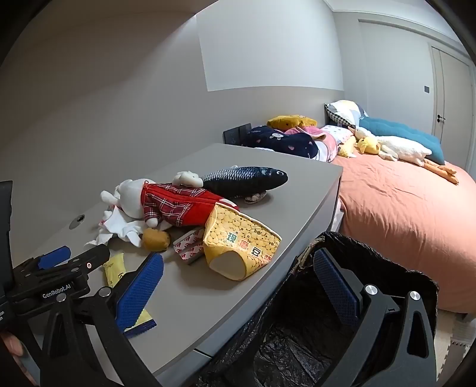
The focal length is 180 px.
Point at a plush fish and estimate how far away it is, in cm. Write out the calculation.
Location: (250, 183)
Opposite edges: (244, 166), (244, 198)
Apparent size = 198 - 166 = 32 px
True size ≈ 5.8 cm
Depth = focal length × true size / apparent size = 180 × 5.8 / 32 = 32.6 cm
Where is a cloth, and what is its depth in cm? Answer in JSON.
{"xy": [390, 222], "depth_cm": 61.5}
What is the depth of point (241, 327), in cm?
22.7
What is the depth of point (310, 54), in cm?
110.2
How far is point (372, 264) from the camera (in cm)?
26.7
